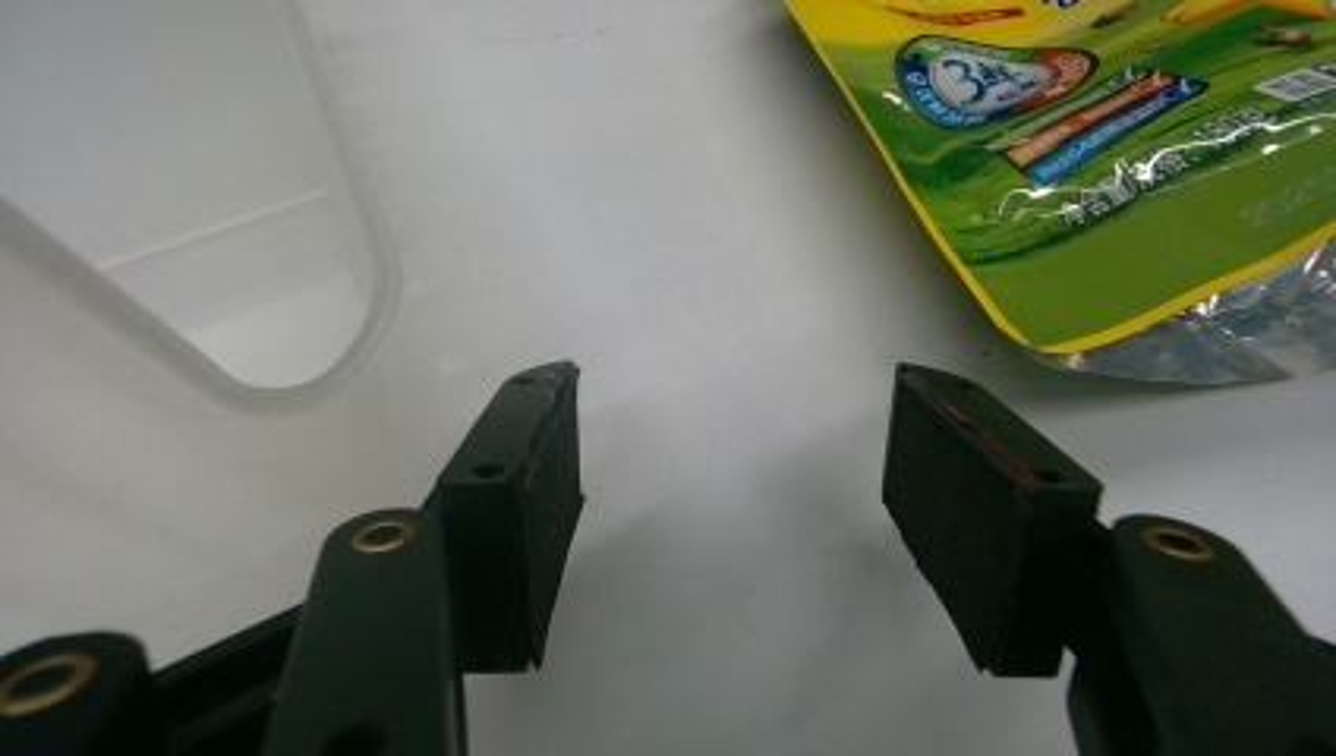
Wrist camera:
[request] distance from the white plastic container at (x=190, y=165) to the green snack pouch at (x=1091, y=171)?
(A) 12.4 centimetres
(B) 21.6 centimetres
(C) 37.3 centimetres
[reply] (B)
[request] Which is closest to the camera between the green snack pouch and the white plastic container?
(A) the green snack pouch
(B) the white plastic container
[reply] (A)
